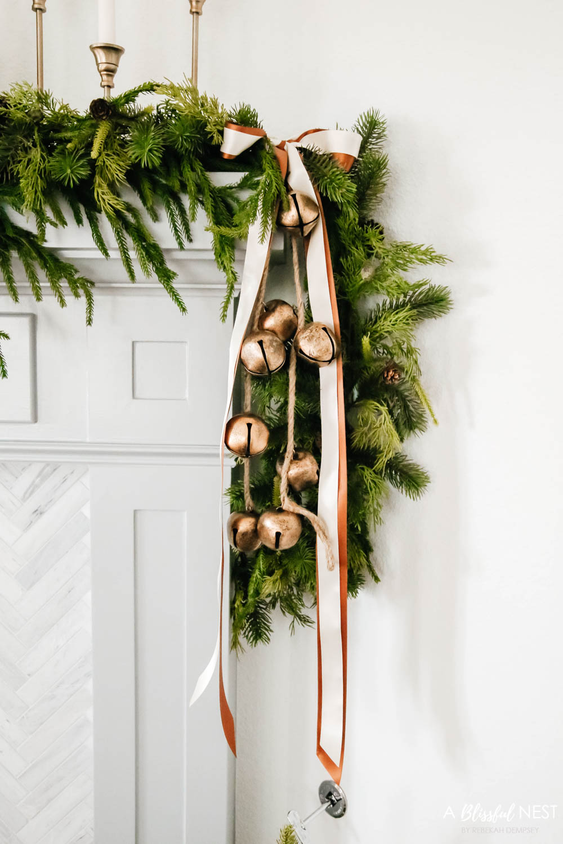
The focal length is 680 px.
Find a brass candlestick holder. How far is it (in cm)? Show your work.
Position in the image: (107, 64)
Endpoints: (106, 44), (107, 99)
Size in the image = sqrt((107 - 106)**2 + (99 - 44)**2) = 55 px
Real size ~ 7.9 cm
Distance from the camera = focal length * real size / size in the image = 680 * 7.9 / 55 = 97.7 cm
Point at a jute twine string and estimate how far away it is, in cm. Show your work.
Position in the image: (292, 420)
Endpoints: (292, 238), (330, 570)
Size in the image = sqrt((330 - 292)**2 + (570 - 238)**2) = 334 px
Real size ~ 49.3 cm
Distance from the camera = focal length * real size / size in the image = 680 * 49.3 / 334 = 100.4 cm
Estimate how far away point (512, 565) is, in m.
1.173
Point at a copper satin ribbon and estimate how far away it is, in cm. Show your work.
Position in the image: (338, 624)
Endpoints: (298, 138), (338, 781)
Size in the image = sqrt((338 - 298)**2 + (781 - 138)**2) = 644 px
Real size ~ 96.8 cm
Distance from the camera = focal length * real size / size in the image = 680 * 96.8 / 644 = 102.2 cm
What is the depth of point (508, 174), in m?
1.119
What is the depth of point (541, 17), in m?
1.091
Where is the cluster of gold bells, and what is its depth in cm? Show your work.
Position in the image: (255, 427)
Endpoints: (255, 548), (300, 194)
Size in the image = sqrt((300 - 255)**2 + (548 - 194)**2) = 357 px
Real size ~ 52.2 cm
Distance from the camera = focal length * real size / size in the image = 680 * 52.2 / 357 = 99.4 cm
